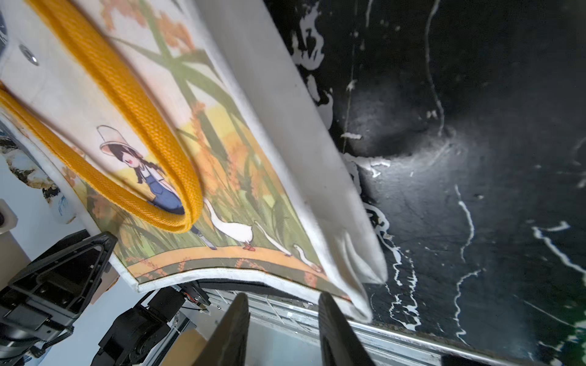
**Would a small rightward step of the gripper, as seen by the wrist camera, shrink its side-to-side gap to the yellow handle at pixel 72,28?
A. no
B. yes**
A. no

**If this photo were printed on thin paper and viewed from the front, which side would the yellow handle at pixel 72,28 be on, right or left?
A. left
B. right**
A. left

